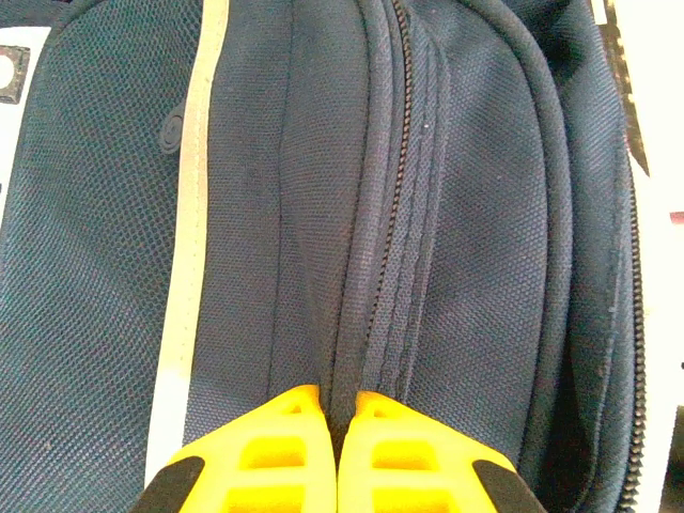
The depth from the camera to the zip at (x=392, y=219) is 9 cm.
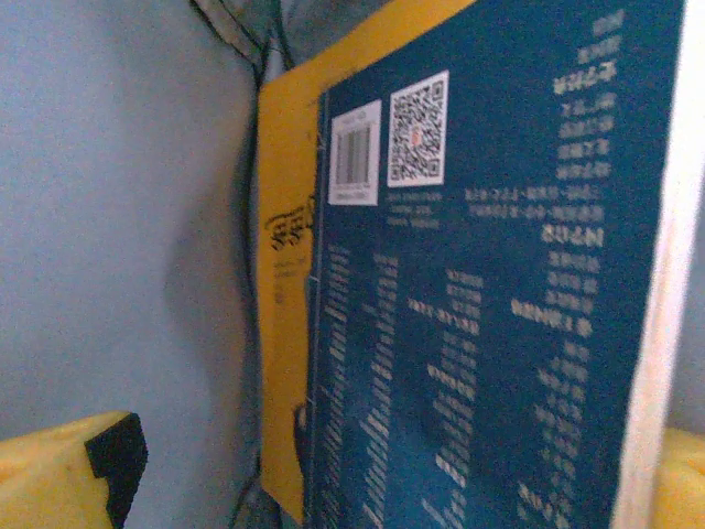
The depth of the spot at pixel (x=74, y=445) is 7 cm.
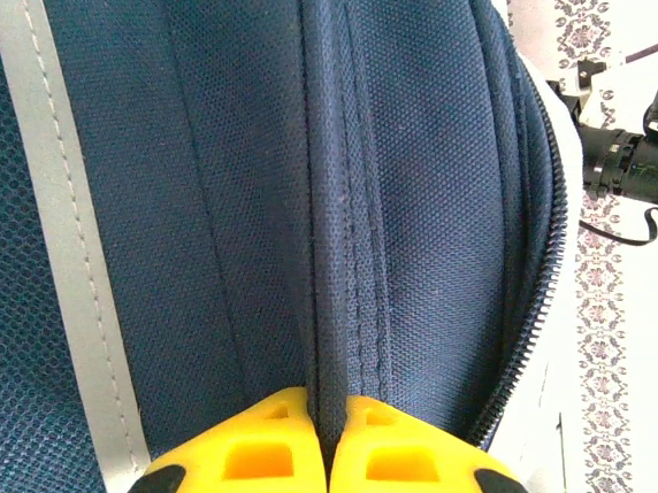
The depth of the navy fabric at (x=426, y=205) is 11 cm.
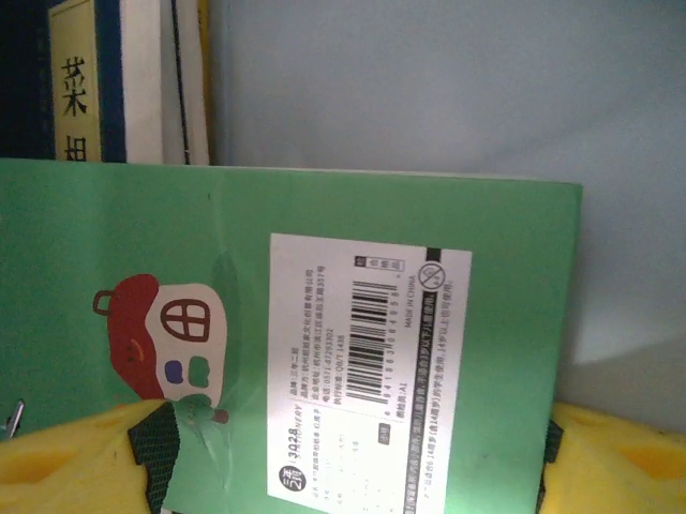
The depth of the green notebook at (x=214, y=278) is 9 cm.
